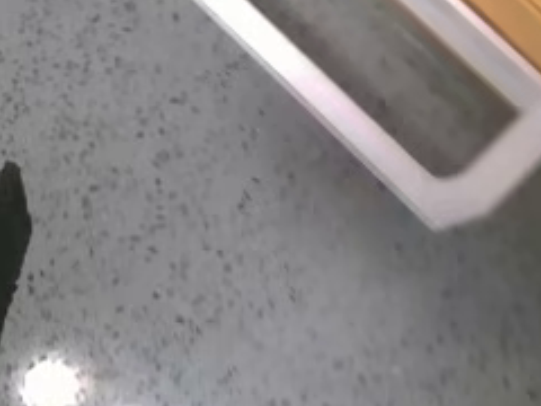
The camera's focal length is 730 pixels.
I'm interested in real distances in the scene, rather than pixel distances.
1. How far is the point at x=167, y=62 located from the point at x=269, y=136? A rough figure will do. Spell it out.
Five centimetres.
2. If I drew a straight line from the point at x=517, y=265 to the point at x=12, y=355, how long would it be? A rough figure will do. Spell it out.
Twenty centimetres.
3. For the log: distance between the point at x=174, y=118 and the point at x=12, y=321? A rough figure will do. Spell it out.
Eleven centimetres.
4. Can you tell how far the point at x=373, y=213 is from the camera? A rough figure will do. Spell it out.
Twenty-nine centimetres.
